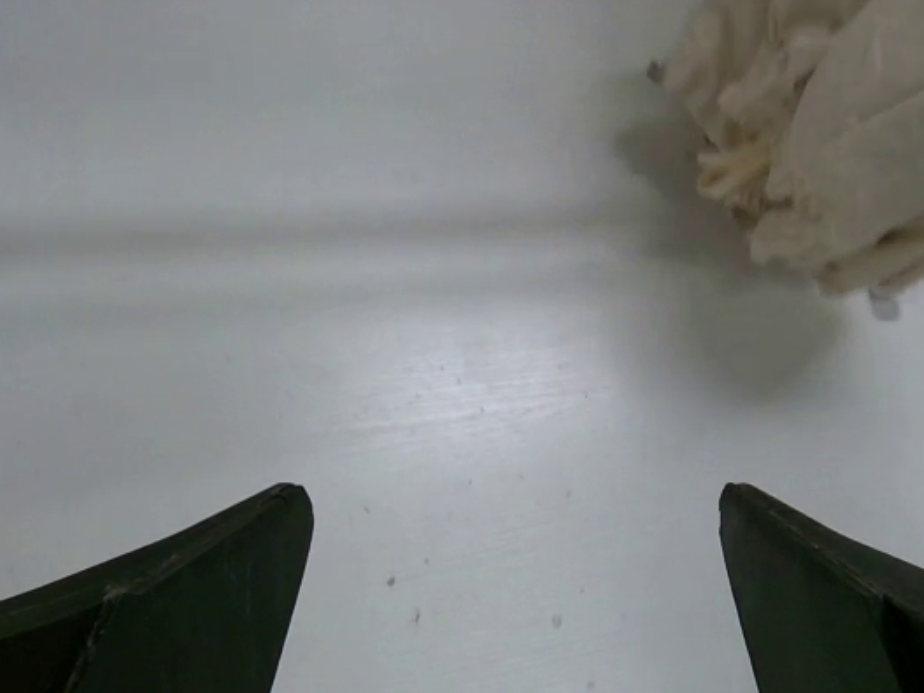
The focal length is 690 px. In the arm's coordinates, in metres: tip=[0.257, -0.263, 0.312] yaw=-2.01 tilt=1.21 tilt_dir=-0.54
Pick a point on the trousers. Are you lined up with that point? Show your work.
Trousers: at (886, 132)
Spot straight below the gripper: (400, 589)
Error right in the picture ≈ 0.209 m
Error up in the picture ≈ 0.211 m
Picture right, in the arm's axes = (cos(yaw), sin(yaw)) = (cos(-2.01), sin(-2.01)) = (-0.425, -0.905)
Picture up, in the arm's axes = (-sin(yaw), cos(yaw)) = (0.905, -0.425)
Move = error right · picture right + error up · picture up = 0.209 · (-0.425, -0.905) + 0.211 · (0.905, -0.425) = (0.102, -0.279) m
Target = tip + move = (0.257, -0.263) + (0.102, -0.279) = (0.359, -0.542) m
Distance to move = √(0.102² + (-0.279)²) = 0.297 m
Lined up (within 0.02 m)? 0.297 ≥ 0.02, so no
